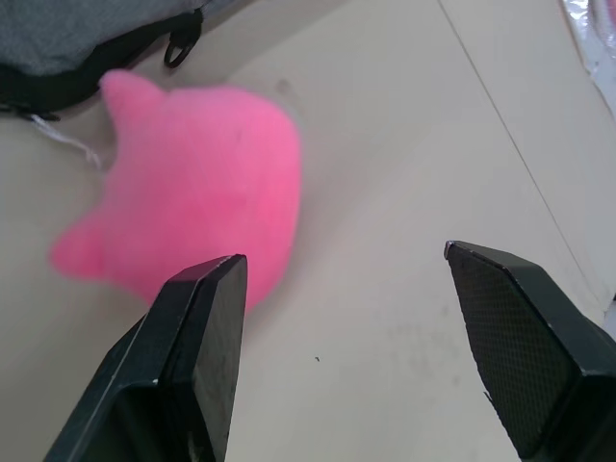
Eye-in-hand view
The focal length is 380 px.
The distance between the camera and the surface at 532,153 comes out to 35.4 cm.
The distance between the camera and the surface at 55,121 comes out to 16.4 cm.
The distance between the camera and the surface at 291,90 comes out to 22.3 cm.
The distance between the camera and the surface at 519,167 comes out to 34.3 cm.
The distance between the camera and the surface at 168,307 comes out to 6.7 cm.
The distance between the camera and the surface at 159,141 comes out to 14.3 cm.
